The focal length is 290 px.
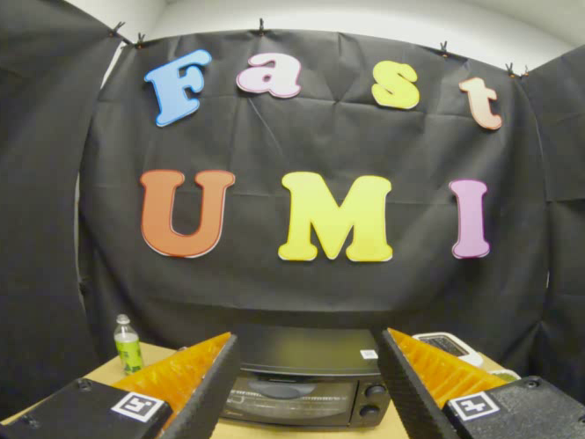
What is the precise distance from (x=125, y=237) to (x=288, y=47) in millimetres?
1008

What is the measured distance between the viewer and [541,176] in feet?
2.71

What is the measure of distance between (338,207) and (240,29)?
1.00 meters

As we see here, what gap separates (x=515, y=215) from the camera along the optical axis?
2.742 ft

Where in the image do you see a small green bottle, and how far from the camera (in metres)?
[127,344], 0.516 metres

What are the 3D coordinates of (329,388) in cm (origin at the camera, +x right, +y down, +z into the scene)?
(5.7, 31.9, 39.6)

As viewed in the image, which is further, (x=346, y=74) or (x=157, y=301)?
(x=346, y=74)

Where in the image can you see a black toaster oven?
[303,382]

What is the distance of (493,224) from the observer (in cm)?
84.0

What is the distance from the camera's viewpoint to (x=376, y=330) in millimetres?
796

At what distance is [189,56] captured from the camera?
95.0 cm

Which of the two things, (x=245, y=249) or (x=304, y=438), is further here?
(x=245, y=249)

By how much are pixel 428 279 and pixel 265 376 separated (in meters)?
0.64

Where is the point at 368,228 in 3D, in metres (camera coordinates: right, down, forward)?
(0.233, 0.030, 0.866)

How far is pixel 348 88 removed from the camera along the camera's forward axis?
0.93 metres

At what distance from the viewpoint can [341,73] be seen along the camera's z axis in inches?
36.81

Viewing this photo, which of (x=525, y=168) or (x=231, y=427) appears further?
(x=525, y=168)

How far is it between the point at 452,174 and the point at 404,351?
94.8 cm

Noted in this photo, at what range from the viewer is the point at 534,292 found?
30.74 inches
